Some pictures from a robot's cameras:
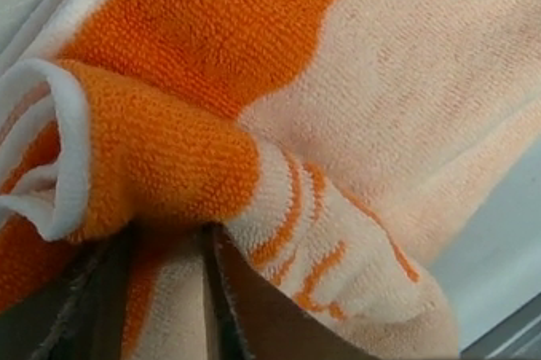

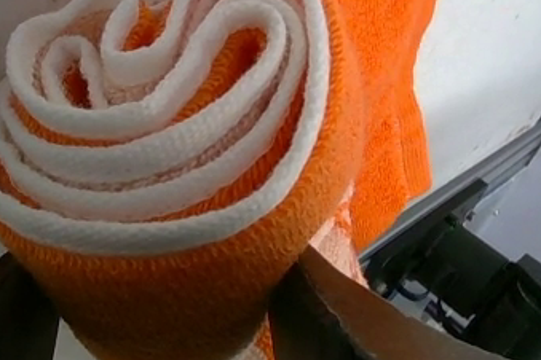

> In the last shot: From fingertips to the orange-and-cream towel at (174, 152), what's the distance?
Roughly 2.1 inches.
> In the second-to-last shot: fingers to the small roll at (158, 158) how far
Roughly 1.3 inches.
